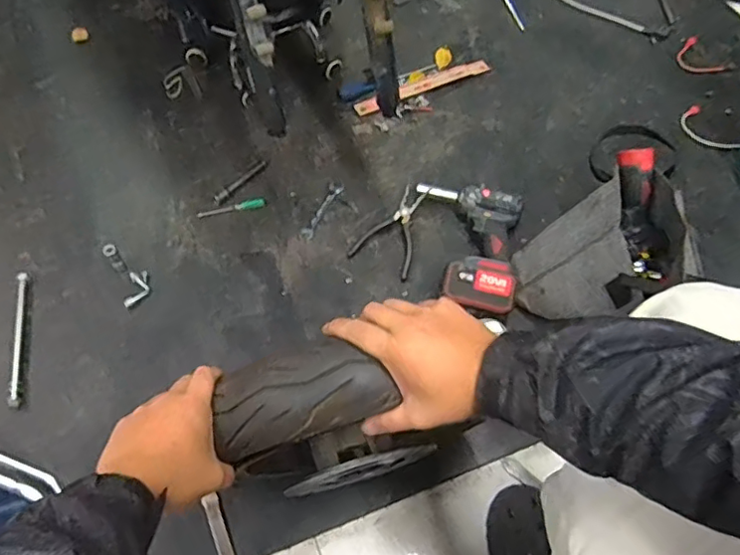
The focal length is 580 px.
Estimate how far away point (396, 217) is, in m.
1.03
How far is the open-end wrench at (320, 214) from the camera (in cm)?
108.2
